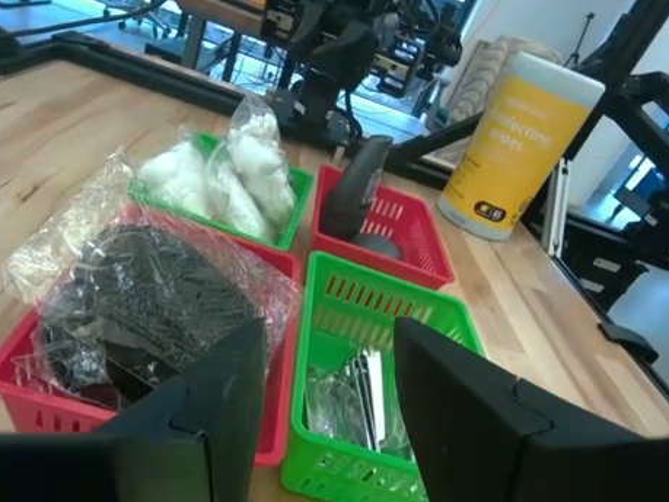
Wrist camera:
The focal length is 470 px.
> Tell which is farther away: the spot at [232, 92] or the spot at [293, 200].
I'd go with the spot at [232, 92].
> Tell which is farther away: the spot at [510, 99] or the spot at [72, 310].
I'd go with the spot at [510, 99].
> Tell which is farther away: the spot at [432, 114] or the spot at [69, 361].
I'd go with the spot at [432, 114].
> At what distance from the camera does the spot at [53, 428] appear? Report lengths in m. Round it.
The depth is 0.17 metres.
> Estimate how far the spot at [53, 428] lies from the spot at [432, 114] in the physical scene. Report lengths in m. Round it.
They're about 3.69 metres apart.
